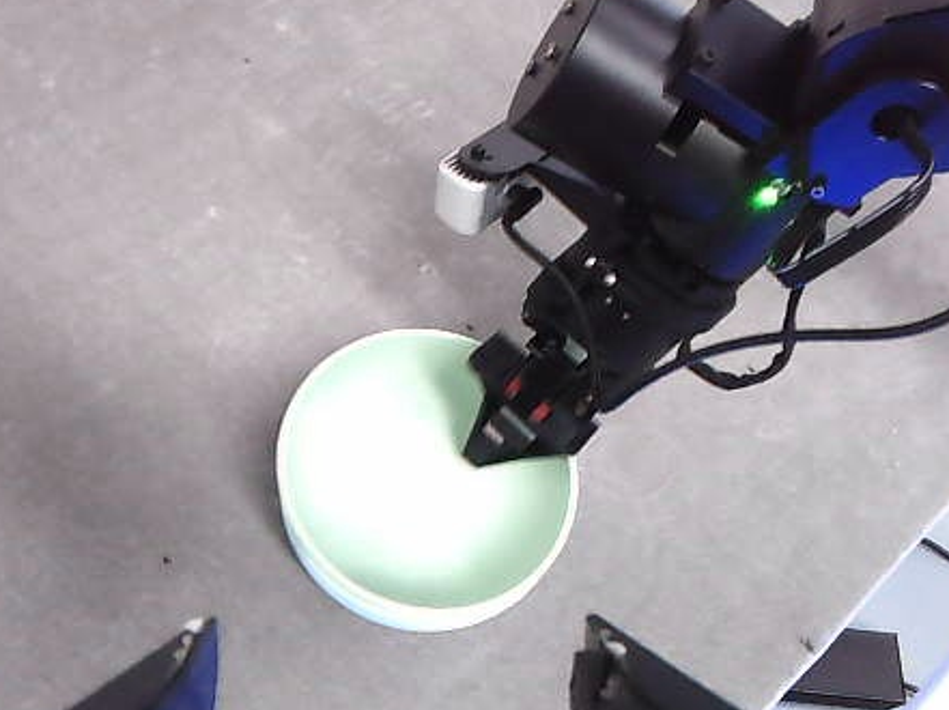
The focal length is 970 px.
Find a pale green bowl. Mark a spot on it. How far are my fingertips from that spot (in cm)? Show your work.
Where the fingertips would meet: at (398, 652), depth ≈ 13.3 cm
Pale green bowl: at (429, 541), depth ≈ 46.4 cm
Ahead = object depth - fingertip depth = 46.4 - 13.3 = 33.1 cm
Right of the fingertips ≈ 1.5 cm
Down from the fingertips ≈ 1.4 cm
Distance = sqrt(ahead^2 + right^2 + down^2) = sqrt(33.1^2 + 1.5^2 + 1.4^2) = 33.2 cm
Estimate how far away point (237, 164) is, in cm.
60.8
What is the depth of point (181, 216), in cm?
58.7
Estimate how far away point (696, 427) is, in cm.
55.7
